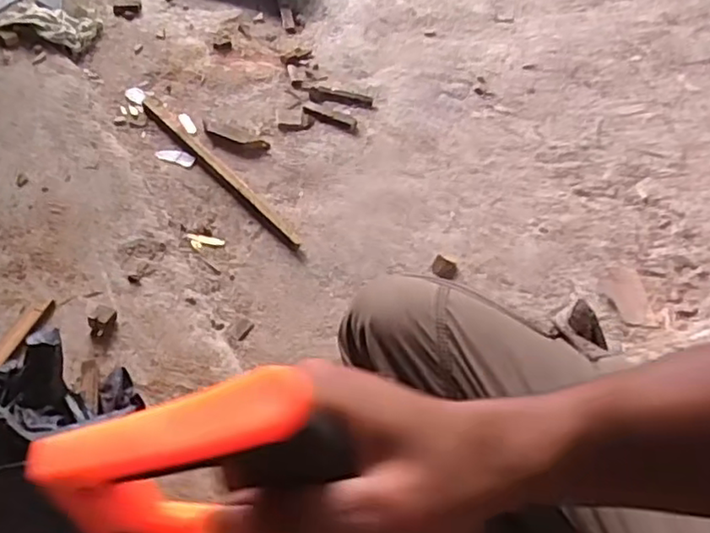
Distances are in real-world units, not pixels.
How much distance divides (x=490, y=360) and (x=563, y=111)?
87.9 cm

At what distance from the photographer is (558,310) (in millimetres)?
1019

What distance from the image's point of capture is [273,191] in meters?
1.09

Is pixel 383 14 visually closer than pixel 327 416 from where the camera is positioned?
No

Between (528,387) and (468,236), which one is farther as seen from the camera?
(468,236)

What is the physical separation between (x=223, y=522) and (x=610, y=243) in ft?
3.24

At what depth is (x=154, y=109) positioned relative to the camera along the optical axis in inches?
46.22

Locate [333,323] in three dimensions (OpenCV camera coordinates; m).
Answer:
(-0.036, 0.078, 0.950)

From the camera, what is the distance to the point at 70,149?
3.410 ft

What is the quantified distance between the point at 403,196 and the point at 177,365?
482mm

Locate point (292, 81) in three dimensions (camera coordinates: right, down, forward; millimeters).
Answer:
(-127, -376, 1278)

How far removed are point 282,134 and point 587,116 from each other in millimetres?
576

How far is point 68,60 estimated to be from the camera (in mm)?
1211

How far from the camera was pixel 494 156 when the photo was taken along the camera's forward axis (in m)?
1.20

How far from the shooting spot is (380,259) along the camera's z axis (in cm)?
102.1

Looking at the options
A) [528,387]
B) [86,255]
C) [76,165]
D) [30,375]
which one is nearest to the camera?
[528,387]

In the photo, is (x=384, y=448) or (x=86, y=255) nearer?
(x=384, y=448)

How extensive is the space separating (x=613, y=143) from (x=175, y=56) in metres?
0.86

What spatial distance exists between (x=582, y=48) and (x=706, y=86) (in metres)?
0.23

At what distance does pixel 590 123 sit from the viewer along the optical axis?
129.0 cm

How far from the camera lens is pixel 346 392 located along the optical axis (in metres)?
0.26

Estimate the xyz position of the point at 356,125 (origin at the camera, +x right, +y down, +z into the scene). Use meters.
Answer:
(0.000, -0.266, 1.212)

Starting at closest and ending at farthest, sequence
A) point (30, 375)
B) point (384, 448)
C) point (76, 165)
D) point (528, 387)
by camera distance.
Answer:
point (384, 448)
point (528, 387)
point (30, 375)
point (76, 165)
